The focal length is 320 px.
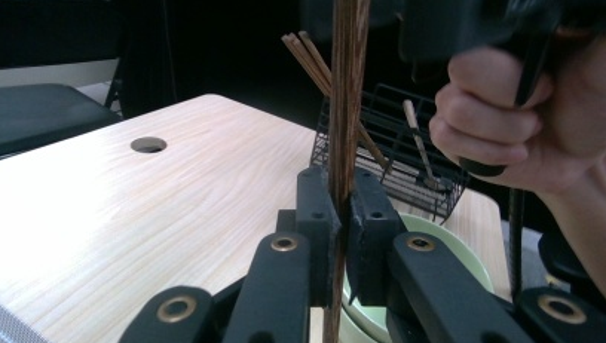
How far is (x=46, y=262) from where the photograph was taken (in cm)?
28.7

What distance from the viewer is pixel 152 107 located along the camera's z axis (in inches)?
60.44

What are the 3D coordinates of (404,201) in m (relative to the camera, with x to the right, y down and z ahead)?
(0.150, 0.044, 0.474)

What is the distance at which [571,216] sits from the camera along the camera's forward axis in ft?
0.663

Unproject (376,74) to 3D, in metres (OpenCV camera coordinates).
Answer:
(0.248, -0.326, 1.085)

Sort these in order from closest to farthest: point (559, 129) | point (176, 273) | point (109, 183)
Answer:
1. point (559, 129)
2. point (176, 273)
3. point (109, 183)

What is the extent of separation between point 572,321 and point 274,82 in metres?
1.289

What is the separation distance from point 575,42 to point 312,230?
15.7 cm

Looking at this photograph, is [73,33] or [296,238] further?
[73,33]

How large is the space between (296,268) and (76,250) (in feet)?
1.073

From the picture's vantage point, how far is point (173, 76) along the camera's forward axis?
4.974 feet

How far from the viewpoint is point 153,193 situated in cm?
39.1

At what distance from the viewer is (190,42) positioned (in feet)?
4.640

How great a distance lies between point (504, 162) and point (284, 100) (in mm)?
1162

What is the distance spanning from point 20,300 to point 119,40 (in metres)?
0.867

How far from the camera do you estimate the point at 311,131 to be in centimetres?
63.3

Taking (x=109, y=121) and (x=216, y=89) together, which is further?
(x=216, y=89)

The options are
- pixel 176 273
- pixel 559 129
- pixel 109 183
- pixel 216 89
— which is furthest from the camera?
pixel 216 89

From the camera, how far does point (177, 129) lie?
1.759ft

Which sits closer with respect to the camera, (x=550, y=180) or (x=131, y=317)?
(x=550, y=180)

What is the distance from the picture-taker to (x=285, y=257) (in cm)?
6.6

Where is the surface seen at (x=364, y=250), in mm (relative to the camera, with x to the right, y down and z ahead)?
(15, 19, 76)

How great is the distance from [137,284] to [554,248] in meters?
0.503
